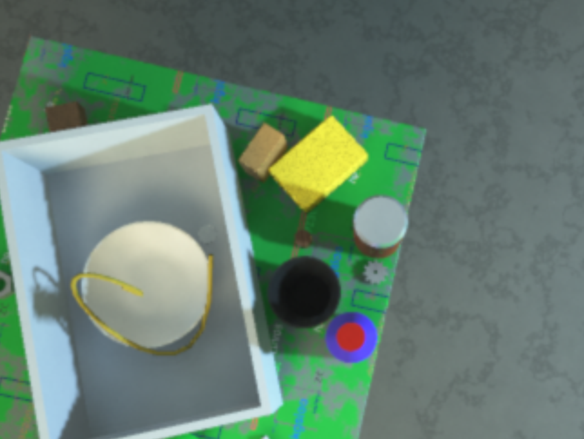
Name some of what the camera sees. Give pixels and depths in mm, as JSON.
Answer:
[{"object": "box", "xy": [263, 153], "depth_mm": 908}, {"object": "cup", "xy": [303, 292], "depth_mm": 930}, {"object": "can", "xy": [379, 225], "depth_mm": 818}, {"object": "bottle", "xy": [350, 338], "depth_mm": 690}]

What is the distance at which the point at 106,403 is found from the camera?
3.047ft

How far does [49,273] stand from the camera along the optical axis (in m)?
0.924

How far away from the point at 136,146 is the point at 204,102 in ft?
0.387

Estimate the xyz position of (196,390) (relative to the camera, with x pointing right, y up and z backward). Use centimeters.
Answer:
(-12.4, -23.0, -92.1)

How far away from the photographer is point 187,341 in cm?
93.3

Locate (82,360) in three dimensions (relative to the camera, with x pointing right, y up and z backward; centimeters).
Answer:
(-27.2, -18.8, -94.2)

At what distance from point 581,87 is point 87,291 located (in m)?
1.254

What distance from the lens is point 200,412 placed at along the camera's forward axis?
91.5 centimetres

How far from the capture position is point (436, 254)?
1.563 metres

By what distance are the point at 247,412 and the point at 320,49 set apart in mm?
1092

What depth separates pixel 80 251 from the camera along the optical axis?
3.176ft

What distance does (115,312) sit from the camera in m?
0.937

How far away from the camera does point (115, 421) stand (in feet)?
3.030
